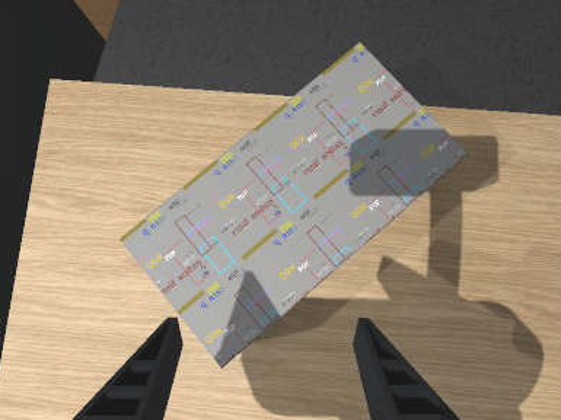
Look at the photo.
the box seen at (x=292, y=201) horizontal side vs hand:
right
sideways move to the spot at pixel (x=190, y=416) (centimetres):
left 6
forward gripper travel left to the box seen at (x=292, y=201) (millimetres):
90
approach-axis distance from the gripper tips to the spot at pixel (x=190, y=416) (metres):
0.04
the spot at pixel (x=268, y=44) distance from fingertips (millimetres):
239
